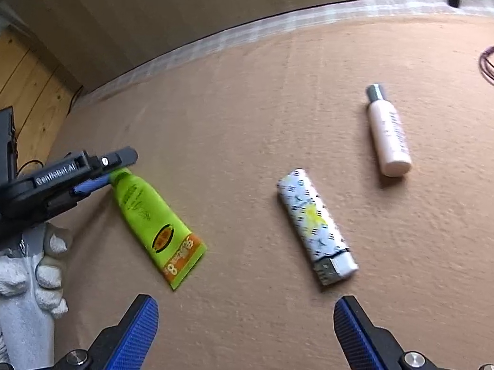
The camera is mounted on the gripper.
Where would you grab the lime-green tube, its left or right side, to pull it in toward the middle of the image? right
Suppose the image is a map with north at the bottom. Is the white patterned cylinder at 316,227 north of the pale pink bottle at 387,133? yes
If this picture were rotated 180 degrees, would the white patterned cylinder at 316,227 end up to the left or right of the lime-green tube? left
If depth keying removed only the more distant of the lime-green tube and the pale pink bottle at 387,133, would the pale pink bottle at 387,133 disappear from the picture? no
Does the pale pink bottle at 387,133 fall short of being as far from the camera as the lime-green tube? yes
